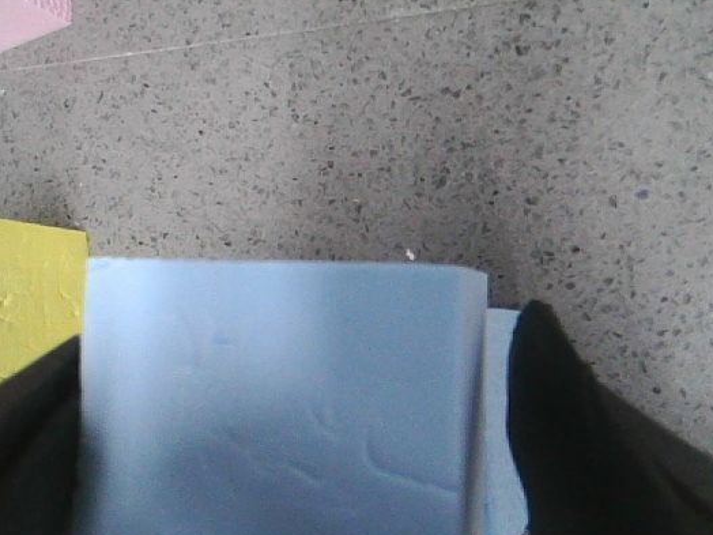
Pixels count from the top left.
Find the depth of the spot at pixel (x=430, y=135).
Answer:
around 21.3 cm
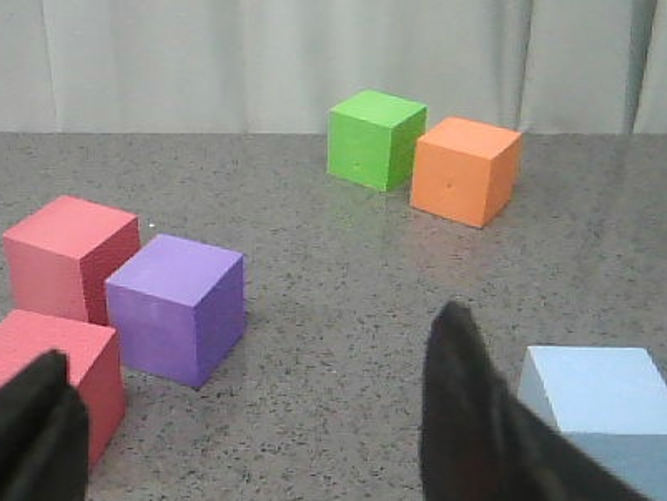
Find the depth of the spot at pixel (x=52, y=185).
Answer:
around 68.1 cm
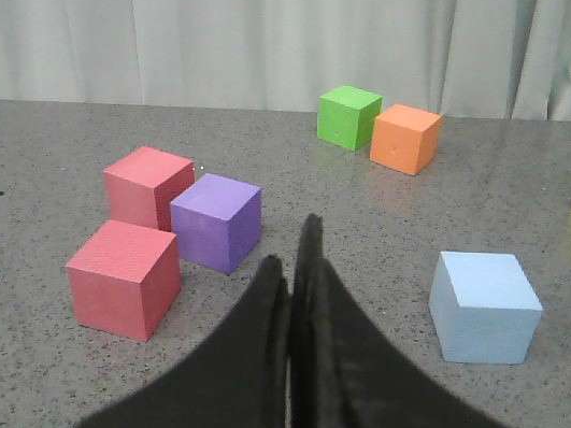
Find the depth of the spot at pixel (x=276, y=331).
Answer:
around 9.7 cm
